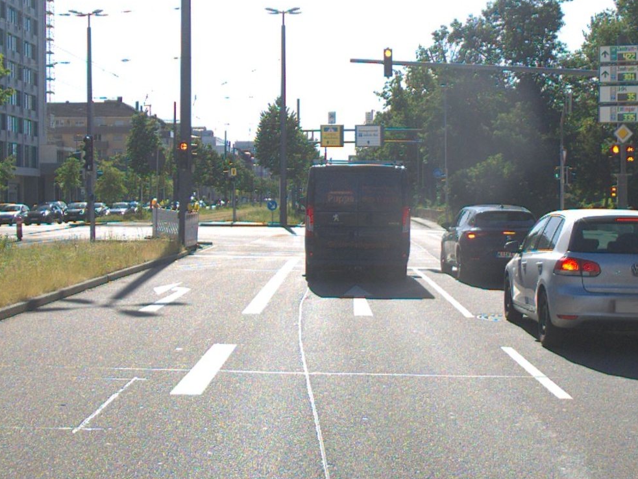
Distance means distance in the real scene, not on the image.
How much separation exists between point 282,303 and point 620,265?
604cm

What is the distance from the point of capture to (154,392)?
840 centimetres

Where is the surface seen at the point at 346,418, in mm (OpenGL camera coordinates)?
(201, -1207, -7510)

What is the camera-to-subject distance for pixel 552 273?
11.3 metres

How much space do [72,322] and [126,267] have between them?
8608mm

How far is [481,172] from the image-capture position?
2687 inches

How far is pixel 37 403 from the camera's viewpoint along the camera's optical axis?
25.8 feet

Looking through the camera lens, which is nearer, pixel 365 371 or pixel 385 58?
pixel 365 371

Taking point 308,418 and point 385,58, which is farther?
point 385,58

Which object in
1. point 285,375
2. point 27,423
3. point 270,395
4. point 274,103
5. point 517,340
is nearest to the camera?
point 27,423

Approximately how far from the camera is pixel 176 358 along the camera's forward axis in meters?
10.2

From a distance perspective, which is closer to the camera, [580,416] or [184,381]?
[580,416]

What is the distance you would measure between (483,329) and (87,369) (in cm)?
537

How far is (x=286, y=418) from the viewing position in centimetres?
746

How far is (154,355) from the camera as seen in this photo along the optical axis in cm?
1046

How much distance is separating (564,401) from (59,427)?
386 cm

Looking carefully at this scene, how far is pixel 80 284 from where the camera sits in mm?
17109

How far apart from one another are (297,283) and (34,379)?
420 inches

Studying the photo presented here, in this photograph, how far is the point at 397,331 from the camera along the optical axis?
41.3 ft

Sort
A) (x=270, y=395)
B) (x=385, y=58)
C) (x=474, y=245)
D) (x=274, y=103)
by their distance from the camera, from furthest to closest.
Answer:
(x=274, y=103), (x=385, y=58), (x=474, y=245), (x=270, y=395)

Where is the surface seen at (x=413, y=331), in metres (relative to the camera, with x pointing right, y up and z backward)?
(1.12, -1.05, -12.60)

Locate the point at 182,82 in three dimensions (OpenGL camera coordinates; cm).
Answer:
(-436, 476, -3319)

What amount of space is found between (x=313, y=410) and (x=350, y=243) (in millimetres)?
12495
